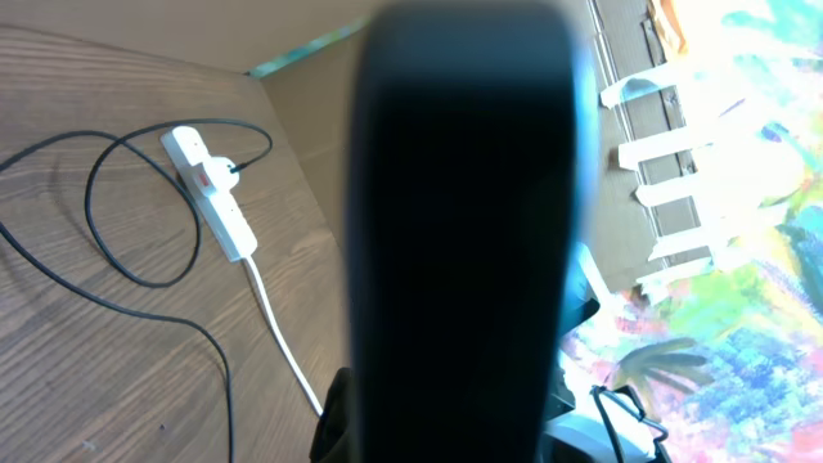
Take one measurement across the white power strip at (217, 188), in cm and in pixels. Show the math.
Actual span ≈ 20.9 cm
Edge pixels: (183, 126), (252, 252)
Span in the image = √((252 − 183)² + (252 − 126)²) = 144 px
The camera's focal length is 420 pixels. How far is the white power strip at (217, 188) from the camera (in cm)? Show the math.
Depth = focal length × actual span ÷ span in the image = 420 × 20.9 ÷ 144 = 61.0 cm
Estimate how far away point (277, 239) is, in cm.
79.3
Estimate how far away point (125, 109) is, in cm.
53.8
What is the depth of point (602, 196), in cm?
99.0
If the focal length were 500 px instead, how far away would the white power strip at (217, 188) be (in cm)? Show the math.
Depth = focal length × actual span ÷ span in the image = 500 × 20.9 ÷ 144 = 72.6 cm
